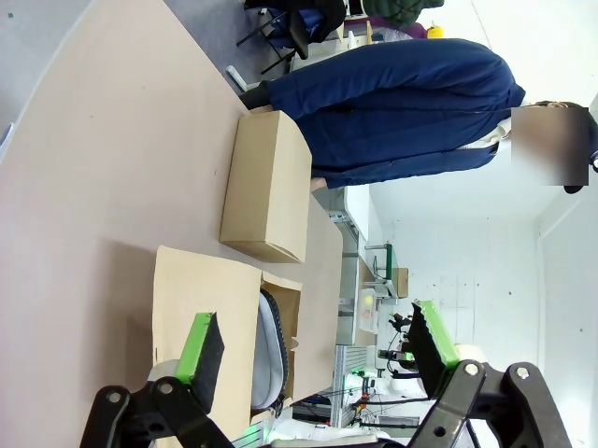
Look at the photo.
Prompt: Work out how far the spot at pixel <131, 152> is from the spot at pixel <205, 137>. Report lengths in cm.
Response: They're about 15.9 cm apart.

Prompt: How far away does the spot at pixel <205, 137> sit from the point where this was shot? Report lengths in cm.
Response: That's 51.4 cm.

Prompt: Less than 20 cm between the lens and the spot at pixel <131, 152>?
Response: no

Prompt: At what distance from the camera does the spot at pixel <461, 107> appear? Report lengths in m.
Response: Depth: 0.757 m.

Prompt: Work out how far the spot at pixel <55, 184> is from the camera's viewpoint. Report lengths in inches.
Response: It's about 10.8 in away.

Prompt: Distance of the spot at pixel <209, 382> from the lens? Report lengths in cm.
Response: The depth is 11.0 cm.

